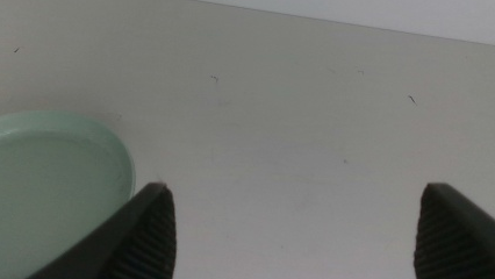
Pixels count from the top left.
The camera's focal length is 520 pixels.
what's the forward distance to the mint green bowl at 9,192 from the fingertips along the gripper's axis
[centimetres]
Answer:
29 centimetres
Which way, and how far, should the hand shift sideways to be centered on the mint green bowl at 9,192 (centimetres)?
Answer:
Left: 23 centimetres
